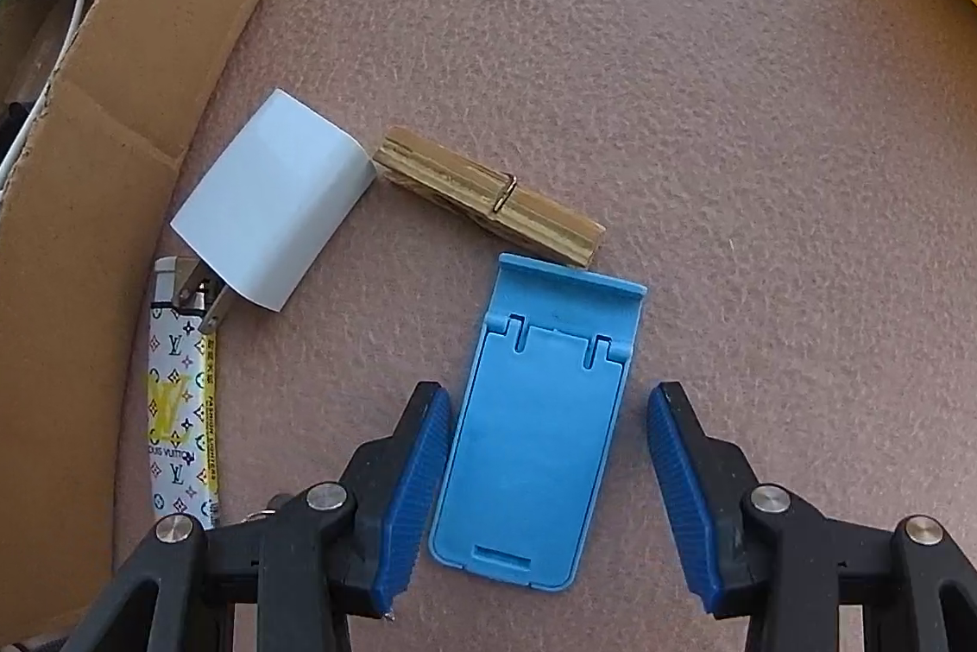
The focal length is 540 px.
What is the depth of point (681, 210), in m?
0.135
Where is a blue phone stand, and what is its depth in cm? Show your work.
Location: (545, 428)
Opposite edges: (461, 405), (610, 443)
Size in the image = √((610 - 461)² + (443 - 405)²) = 154 px
True size ≈ 3.5 cm
Distance from the camera = focal length × true size / size in the image = 540 × 3.5 / 154 = 12.3 cm
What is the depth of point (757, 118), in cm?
14.2
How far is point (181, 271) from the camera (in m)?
0.122
